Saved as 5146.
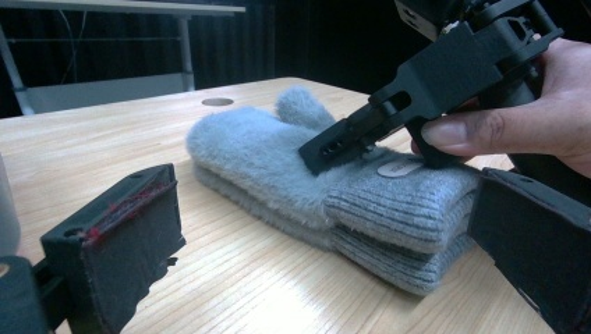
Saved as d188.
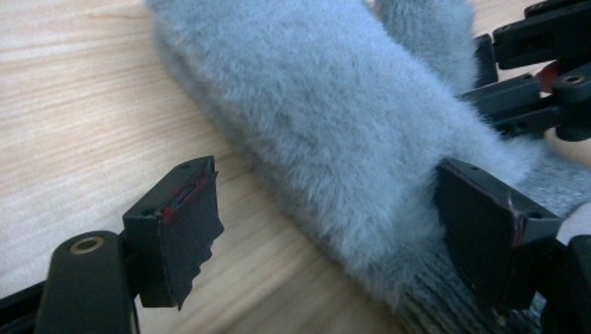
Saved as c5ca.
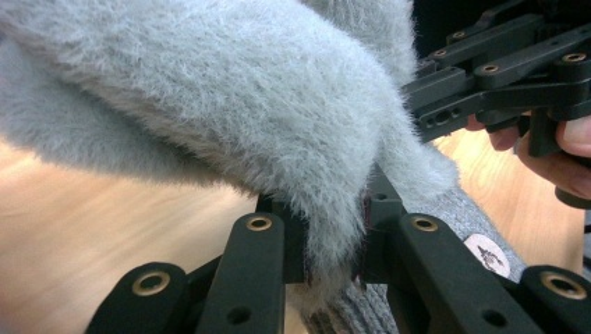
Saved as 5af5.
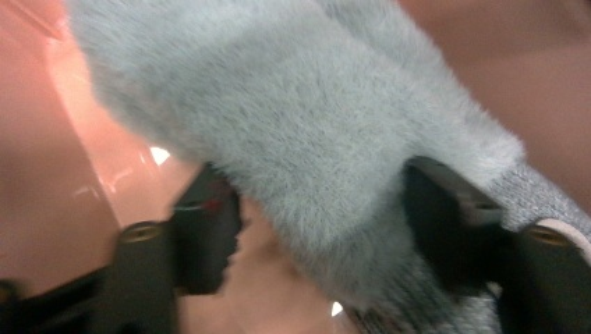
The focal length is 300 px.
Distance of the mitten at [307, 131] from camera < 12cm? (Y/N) Y.
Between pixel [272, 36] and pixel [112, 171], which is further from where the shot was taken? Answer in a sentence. Depth comparison of pixel [112, 171] and pixel [272, 36]: the farther is pixel [112, 171].
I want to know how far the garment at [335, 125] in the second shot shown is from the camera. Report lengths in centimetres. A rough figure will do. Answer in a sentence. The image puts the garment at [335, 125] in the second shot shown at a depth of 9cm.
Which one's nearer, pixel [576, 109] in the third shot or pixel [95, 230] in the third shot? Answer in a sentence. Of pixel [576, 109] in the third shot and pixel [95, 230] in the third shot, the lower depth value goes to pixel [576, 109] in the third shot.
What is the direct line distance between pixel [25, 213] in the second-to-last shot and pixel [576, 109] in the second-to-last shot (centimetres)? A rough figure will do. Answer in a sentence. A string stretched from pixel [25, 213] in the second-to-last shot to pixel [576, 109] in the second-to-last shot would measure 32cm.
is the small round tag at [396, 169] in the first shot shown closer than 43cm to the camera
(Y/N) Y.
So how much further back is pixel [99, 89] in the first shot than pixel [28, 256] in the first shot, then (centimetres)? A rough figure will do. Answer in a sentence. The front-to-back separation from pixel [28, 256] in the first shot back to pixel [99, 89] in the first shot is 106cm.
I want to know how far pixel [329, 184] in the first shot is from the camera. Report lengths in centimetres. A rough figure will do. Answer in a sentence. The estimated depth of pixel [329, 184] in the first shot from the camera is 18cm.
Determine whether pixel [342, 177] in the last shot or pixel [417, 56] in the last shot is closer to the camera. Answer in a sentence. Pixel [342, 177] in the last shot and pixel [417, 56] in the last shot differ in depth, and the closer of them is pixel [342, 177] in the last shot.
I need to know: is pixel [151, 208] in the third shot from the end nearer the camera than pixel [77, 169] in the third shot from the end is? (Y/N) Y.
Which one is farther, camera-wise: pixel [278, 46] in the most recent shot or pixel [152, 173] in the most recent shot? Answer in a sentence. Between pixel [278, 46] in the most recent shot and pixel [152, 173] in the most recent shot, the object deeper in the scene is pixel [152, 173] in the most recent shot.
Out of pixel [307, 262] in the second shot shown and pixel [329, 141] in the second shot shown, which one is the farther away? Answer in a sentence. Seen from the camera, of pixel [307, 262] in the second shot shown and pixel [329, 141] in the second shot shown the further one is pixel [307, 262] in the second shot shown.
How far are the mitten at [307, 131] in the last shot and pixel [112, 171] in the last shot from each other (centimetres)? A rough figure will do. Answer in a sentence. Pixel [112, 171] in the last shot lies at a distance from the mitten at [307, 131] in the last shot of about 11cm.
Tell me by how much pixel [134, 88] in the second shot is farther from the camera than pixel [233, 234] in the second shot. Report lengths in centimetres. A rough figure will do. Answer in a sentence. Relative to the camera, pixel [134, 88] in the second shot is deeper than pixel [233, 234] in the second shot by 2cm.
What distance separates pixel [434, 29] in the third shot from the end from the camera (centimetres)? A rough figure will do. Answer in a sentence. The estimated depth of pixel [434, 29] in the third shot from the end from the camera is 11cm.
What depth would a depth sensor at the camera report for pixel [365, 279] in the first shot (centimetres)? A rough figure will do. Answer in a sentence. The range from the camera to pixel [365, 279] in the first shot is 17cm.
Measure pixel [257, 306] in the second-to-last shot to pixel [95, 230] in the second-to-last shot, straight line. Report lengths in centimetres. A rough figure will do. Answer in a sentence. The distance from pixel [257, 306] in the second-to-last shot to pixel [95, 230] in the second-to-last shot is 23cm.
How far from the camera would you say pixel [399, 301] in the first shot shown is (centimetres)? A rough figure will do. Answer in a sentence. The distance from the camera to pixel [399, 301] in the first shot shown comes out to 16cm.
